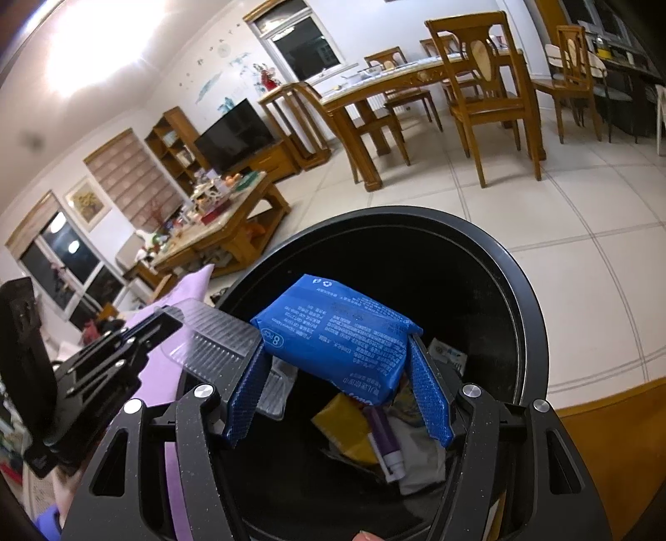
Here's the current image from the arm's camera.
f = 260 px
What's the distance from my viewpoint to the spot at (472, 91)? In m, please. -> ~1.956 m
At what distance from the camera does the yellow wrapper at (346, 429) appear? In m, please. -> ~0.312 m
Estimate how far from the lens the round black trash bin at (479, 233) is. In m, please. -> ~0.159 m
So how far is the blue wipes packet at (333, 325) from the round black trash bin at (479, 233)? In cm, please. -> ~12.2 cm
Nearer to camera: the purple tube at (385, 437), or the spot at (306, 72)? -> the purple tube at (385, 437)
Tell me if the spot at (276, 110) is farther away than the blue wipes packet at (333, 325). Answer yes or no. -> yes
